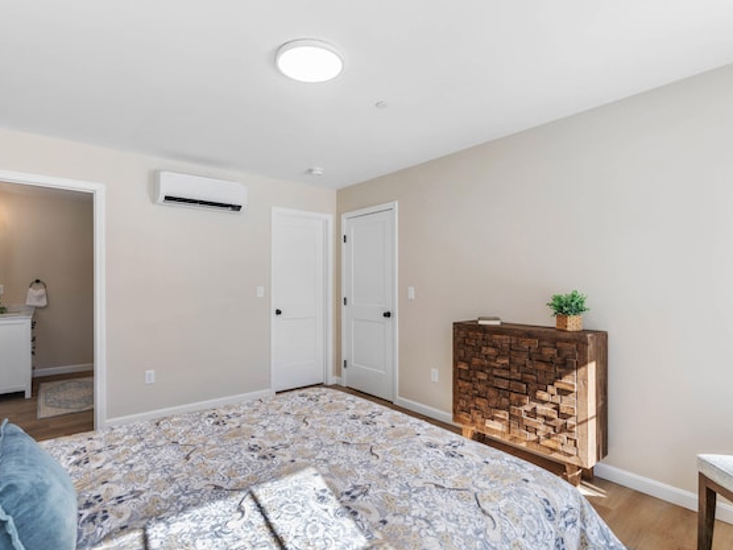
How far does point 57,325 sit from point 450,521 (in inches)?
235

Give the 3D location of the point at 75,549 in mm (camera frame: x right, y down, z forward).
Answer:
(-689, 648, 895)

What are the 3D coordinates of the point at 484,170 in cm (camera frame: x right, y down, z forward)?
(95, -85, 324)

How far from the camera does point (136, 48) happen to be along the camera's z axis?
183 cm

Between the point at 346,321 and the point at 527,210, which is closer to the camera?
the point at 527,210

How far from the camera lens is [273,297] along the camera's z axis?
4236mm

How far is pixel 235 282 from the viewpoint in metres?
3.94

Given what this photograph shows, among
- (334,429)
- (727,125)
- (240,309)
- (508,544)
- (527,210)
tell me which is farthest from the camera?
(240,309)

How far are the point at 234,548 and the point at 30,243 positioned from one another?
5.84 m

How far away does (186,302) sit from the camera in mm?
3611

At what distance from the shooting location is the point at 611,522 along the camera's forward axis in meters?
2.14

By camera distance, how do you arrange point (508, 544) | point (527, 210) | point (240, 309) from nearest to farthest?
point (508, 544) → point (527, 210) → point (240, 309)

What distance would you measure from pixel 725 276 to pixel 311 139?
270 centimetres

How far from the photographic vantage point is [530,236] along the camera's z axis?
9.71 feet

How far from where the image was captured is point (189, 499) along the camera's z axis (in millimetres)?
1162

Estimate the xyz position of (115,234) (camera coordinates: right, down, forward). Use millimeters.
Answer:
(-2143, -348, 3222)

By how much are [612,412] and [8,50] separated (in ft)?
12.8

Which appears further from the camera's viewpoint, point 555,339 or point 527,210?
point 527,210

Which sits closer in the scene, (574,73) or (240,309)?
(574,73)

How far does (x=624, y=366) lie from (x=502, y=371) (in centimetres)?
70

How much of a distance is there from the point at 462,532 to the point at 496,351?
5.91 feet

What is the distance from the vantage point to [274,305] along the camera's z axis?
425 centimetres

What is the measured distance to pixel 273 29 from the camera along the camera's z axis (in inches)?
68.5
